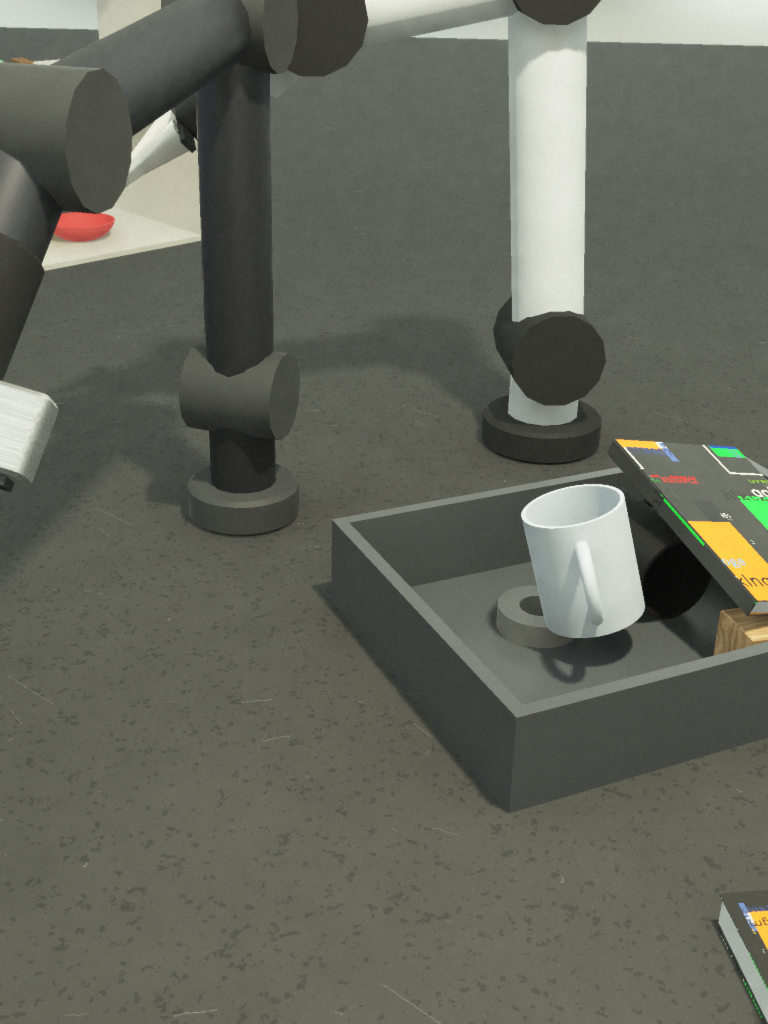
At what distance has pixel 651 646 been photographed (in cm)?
101.4

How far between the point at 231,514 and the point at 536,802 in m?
0.443

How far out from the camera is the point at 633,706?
0.841m

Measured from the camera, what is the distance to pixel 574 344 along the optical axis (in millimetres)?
1289

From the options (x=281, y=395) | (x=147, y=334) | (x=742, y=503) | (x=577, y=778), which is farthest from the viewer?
(x=147, y=334)

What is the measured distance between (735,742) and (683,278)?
1229mm

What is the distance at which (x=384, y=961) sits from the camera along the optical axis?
0.716 m

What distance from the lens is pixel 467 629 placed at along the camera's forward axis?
1.032 metres

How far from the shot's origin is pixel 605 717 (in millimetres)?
834

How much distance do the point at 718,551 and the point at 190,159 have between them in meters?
1.400

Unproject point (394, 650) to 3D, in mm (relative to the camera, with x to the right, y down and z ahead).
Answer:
(8, 104, 967)

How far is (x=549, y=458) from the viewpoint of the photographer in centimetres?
133.0

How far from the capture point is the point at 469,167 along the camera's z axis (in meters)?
2.741

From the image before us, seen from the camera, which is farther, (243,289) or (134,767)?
(243,289)

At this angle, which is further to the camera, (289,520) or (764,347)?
(764,347)

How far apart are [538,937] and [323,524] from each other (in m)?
0.541

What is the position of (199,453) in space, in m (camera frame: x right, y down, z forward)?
(-0.193, -0.061, 1.345)
